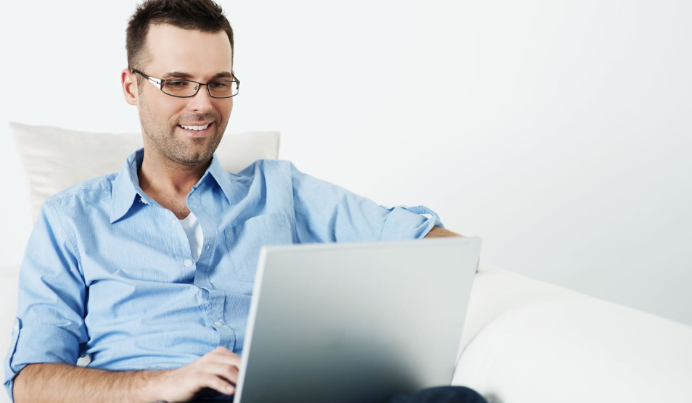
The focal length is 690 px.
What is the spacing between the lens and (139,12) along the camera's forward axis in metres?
1.60

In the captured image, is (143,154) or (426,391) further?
(143,154)

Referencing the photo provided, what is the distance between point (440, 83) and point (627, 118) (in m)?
0.82

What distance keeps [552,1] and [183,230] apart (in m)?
2.07

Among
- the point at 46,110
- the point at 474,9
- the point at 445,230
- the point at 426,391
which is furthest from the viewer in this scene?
the point at 474,9

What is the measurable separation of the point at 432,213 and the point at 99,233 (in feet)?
2.41

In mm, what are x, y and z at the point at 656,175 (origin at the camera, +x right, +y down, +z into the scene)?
(1334, -111, 2952)

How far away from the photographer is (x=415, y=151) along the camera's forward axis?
9.50ft

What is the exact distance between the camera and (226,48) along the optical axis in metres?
1.59

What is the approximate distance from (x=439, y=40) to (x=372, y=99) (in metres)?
0.37

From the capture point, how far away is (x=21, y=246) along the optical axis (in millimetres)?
2394

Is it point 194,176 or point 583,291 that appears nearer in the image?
point 194,176

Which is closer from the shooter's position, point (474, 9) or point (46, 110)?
point (46, 110)

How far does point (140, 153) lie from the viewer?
5.46 ft

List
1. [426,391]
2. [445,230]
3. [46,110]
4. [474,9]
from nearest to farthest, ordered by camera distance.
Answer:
[426,391]
[445,230]
[46,110]
[474,9]

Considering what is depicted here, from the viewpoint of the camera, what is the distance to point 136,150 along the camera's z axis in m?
1.68

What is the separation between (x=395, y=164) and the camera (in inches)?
114

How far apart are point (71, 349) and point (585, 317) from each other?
38.4 inches

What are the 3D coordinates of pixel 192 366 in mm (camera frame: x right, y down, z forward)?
(-240, 258, 1072)

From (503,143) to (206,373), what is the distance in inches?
83.4

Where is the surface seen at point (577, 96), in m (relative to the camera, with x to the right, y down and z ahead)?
(0.98, -0.45, 2.92)

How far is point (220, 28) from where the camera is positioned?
159 centimetres

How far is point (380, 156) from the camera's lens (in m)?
2.90
